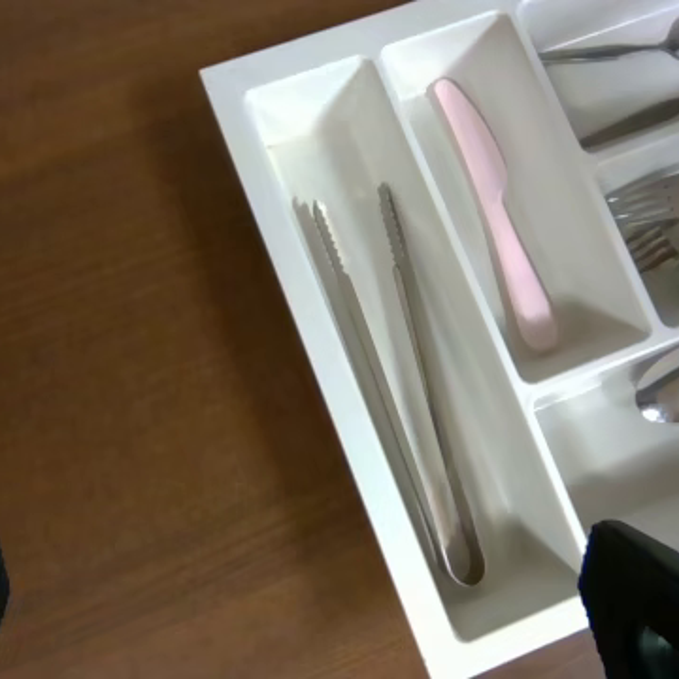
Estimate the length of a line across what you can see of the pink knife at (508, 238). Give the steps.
Actual size: about 17.2 cm
Endpoints: (449, 82), (550, 349)
Apparent size = sqrt((550 - 449)^2 + (349 - 82)^2) = 285 px
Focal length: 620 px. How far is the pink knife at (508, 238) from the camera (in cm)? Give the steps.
Depth = focal length * actual size / apparent size = 620 * 17.2 / 285 = 37.4 cm
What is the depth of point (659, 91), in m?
0.388
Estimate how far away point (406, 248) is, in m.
0.358
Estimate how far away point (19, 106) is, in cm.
37.4
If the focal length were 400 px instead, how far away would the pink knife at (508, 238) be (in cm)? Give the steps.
Depth = focal length * actual size / apparent size = 400 * 17.2 / 285 = 24.1 cm
